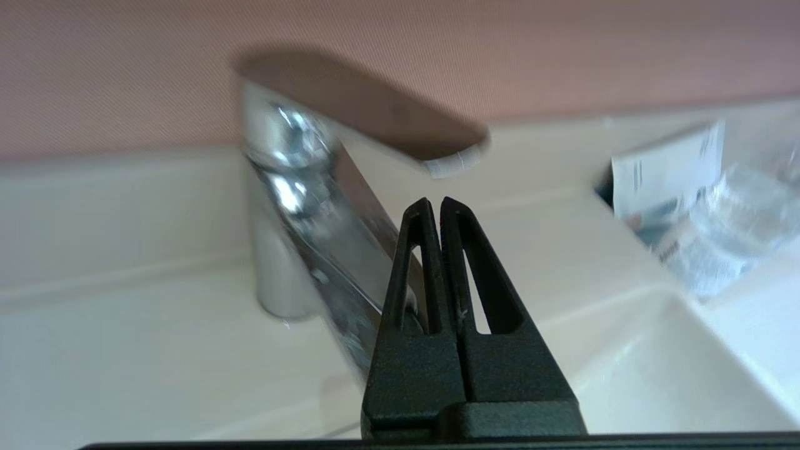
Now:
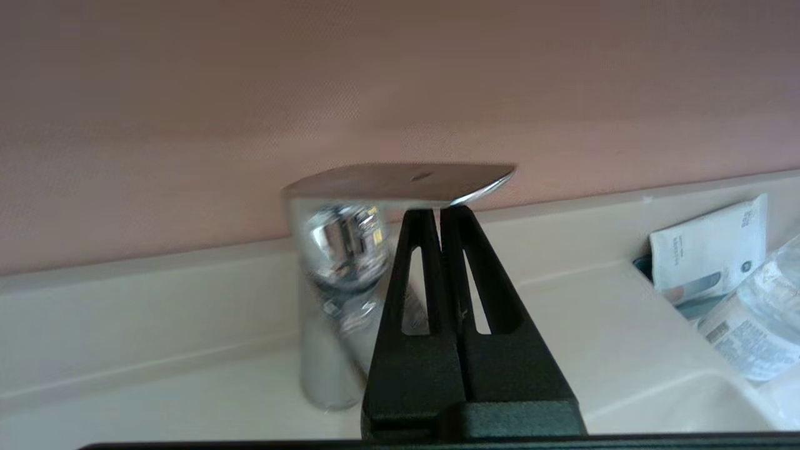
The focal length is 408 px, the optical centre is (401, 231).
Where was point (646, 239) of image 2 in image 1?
[608, 163]
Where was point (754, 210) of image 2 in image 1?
[712, 138]
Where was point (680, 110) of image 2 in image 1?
[645, 24]
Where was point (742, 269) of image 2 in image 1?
[697, 194]
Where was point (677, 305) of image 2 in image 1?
[637, 231]
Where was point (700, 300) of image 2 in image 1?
[657, 226]
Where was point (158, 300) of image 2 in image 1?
[98, 209]
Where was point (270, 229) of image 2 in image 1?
[217, 134]
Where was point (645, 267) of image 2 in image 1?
[607, 194]
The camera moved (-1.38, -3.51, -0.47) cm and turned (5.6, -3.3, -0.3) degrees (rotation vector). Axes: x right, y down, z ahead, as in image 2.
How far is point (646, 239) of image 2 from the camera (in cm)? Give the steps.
Same point in image 1: (608, 163)
Lens distortion: small
Without the rotation = (608, 163) rotated by (-5.6, 3.3, 0.3) degrees = (636, 203)
Disparity in y = 203 - 239 = -36 px
Pixels from centre = 203 - 231 = -28 px
Depth = (focal length × move down - pixels from centre × move ahead) / disparity = (408 × (-3.51) - (-28) × (-0.47)) / (-36) = (-1432.08 - 13.16) / (-36) = -1445.24 / (-36) = 40.1 cm
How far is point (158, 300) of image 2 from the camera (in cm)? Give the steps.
Same point in image 1: (98, 209)
Lens distortion: small
Without the rotation = (98, 209) rotated by (-5.6, 3.3, 0.3) degrees = (133, 248)
Disparity in y = 248 - 300 = -52 px
Pixels from centre = 248 - 231 = 17 px
Depth = (focal length × move down - pixels from centre × move ahead) / disparity = (408 × (-3.51) - 17 × (-0.47)) / (-52) = (-1432.08 - (-7.99)) / (-52) = -1424.09 / (-52) = 27.4 cm
